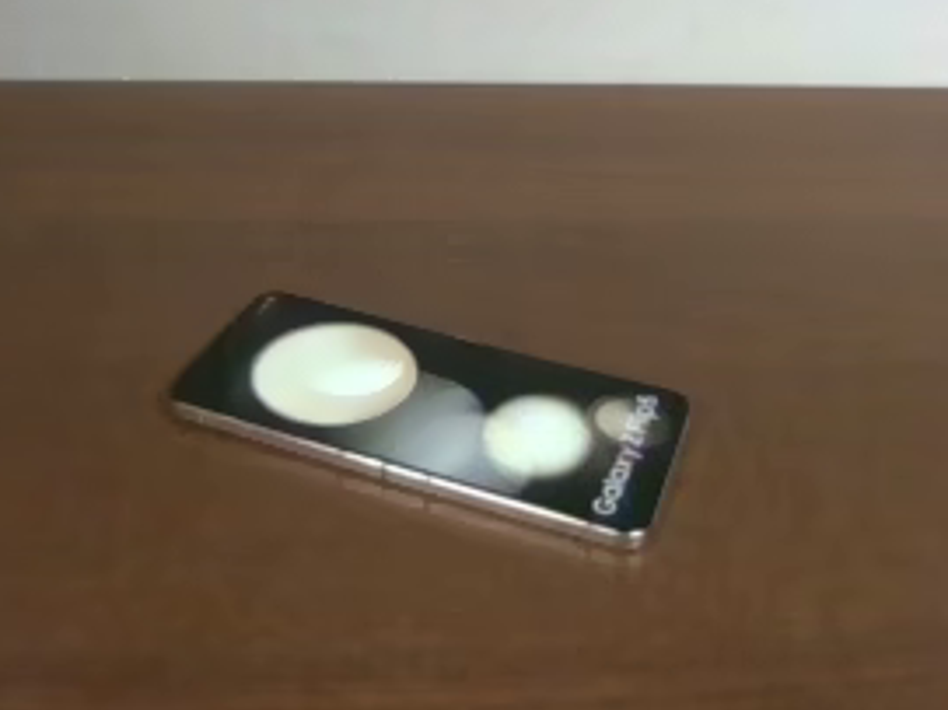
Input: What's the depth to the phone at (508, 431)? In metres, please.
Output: Around 0.371 metres.
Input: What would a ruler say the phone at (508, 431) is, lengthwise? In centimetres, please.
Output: Around 16.9 centimetres.
